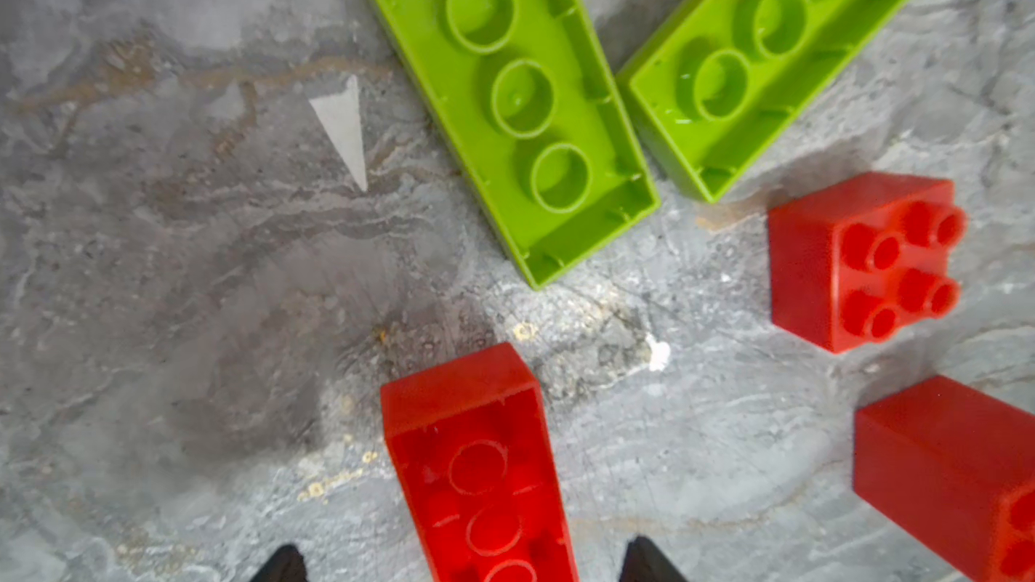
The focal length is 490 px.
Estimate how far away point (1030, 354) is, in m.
0.16
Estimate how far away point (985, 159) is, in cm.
13.1
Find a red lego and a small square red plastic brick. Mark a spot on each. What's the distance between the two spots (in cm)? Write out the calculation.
Red lego: pixel (459, 411), depth ~ 9.9 cm
Small square red plastic brick: pixel (862, 242), depth ~ 10.5 cm
Difference across the image ~ 9.3 cm
Depth difference = 10.5 - 9.9 = 0.6 cm
Total distance = sqrt(difference across the image**2 + depth difference**2) = sqrt(9.3**2 + 0.6**2) = 9.3 cm
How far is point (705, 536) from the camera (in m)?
0.15
